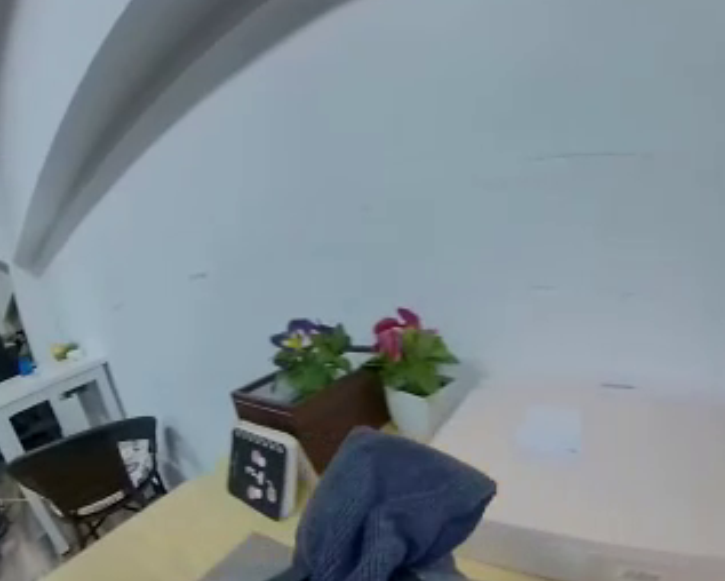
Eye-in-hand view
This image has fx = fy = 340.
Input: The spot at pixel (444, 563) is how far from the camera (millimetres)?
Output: 85 millimetres.
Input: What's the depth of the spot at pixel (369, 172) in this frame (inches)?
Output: 18.8 inches.
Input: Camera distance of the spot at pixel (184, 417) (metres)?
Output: 0.947 metres.
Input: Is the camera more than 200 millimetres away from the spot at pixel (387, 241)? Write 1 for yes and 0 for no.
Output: 1
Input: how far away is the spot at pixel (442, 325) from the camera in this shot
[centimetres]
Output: 44.8 centimetres.
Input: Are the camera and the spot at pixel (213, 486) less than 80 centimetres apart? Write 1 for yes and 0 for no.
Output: 1
